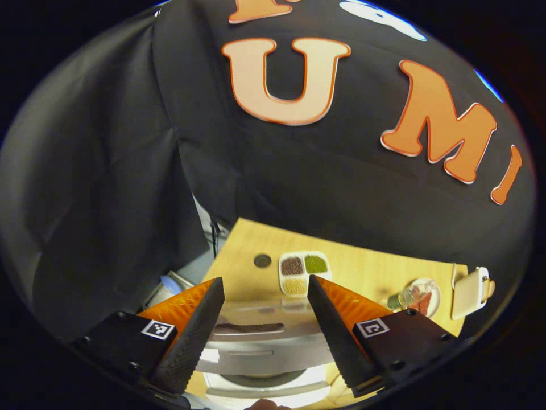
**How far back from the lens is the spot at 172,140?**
25.3 in

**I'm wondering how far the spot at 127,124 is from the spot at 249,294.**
28.5 in

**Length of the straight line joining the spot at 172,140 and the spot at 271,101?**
18.6 in

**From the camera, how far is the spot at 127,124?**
15.6 in

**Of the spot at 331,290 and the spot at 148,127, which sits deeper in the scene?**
the spot at 148,127

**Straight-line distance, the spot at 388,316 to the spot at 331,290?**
2.2 in

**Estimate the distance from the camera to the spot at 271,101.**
16.9 in

